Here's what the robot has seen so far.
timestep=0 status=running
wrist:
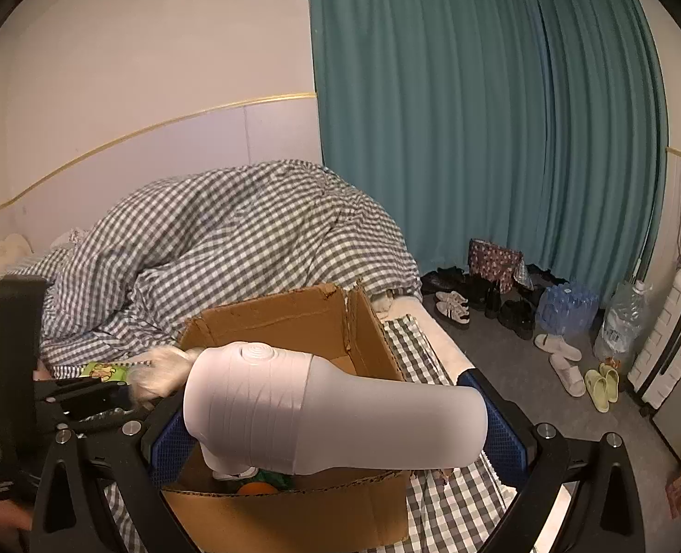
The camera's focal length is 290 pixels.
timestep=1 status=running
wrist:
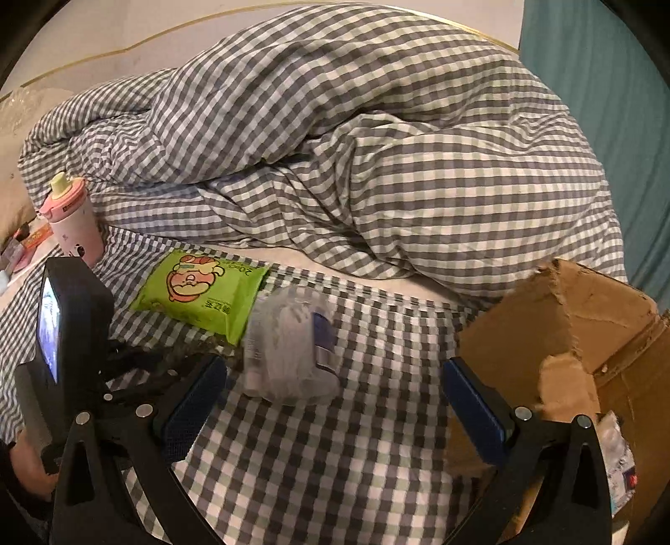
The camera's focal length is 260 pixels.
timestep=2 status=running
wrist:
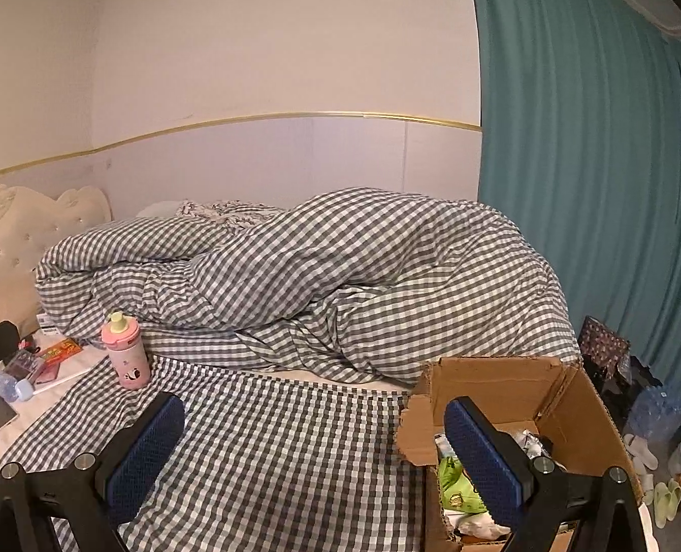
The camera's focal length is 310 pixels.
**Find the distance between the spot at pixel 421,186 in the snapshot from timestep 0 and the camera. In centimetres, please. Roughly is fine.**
approximately 152 centimetres

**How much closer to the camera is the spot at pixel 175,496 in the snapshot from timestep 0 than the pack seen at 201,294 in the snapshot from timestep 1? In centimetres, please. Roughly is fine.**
8 centimetres

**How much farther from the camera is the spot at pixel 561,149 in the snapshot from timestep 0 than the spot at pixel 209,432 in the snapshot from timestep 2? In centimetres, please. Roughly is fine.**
93 centimetres

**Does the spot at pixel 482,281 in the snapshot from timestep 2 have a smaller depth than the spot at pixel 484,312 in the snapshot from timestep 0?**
yes

